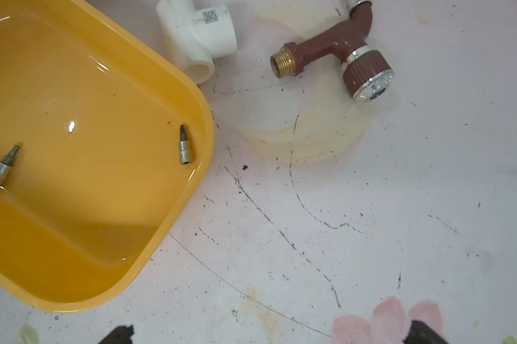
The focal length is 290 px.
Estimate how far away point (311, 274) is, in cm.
25.3
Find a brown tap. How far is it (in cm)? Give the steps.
Position in the image: (369, 73)
Edges: (321, 33), (381, 93)
Size in pixels = sqrt((381 - 321)^2 + (93 - 33)^2) = 85 px
True size ≈ 7.2 cm
Distance = focal length * true size / size in pixels = 290 * 7.2 / 85 = 24.6 cm
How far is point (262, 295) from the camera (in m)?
0.248
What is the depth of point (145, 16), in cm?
26.8
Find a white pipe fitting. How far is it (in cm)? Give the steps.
Position in the image: (199, 35)
Edges: (166, 44), (232, 27)
Size in pixels = sqrt((232 - 166)^2 + (44 - 27)^2) = 68 px
True size ≈ 5.6 cm
Distance = focal length * true size / size in pixels = 290 * 5.6 / 68 = 23.9 cm
